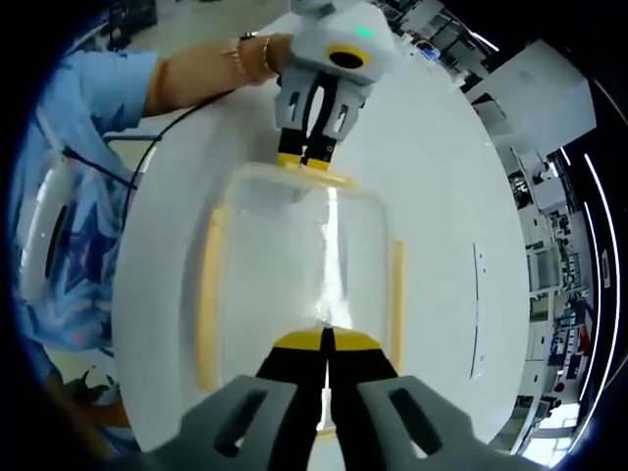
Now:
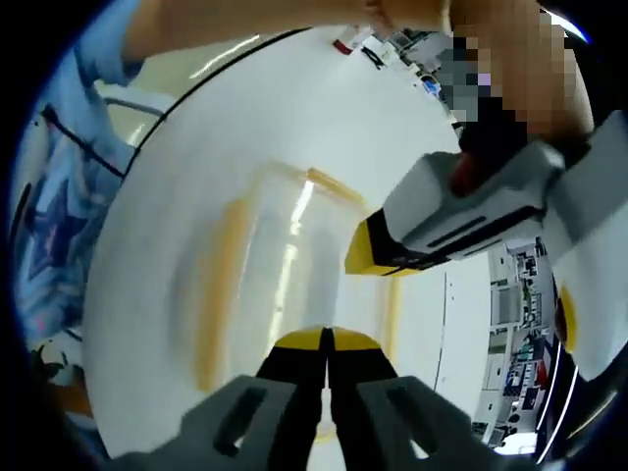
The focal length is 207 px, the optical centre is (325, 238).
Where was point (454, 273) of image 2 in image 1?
[484, 242]
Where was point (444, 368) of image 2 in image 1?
[481, 346]
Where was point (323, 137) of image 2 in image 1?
hidden
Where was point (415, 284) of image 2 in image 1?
[440, 260]
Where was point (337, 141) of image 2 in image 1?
hidden
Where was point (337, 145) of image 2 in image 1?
hidden
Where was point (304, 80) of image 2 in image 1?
hidden
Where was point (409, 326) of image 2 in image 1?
[437, 306]
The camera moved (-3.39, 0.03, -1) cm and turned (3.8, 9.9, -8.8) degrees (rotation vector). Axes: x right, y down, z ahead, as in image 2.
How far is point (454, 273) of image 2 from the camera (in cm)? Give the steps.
Match in image 1: (484, 242)
Lens distortion: too large to triangulate
Depth ≈ 45.4 cm
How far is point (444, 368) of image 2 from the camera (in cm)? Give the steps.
Match in image 1: (481, 346)
Lens distortion: too large to triangulate
Depth ≈ 34.5 cm
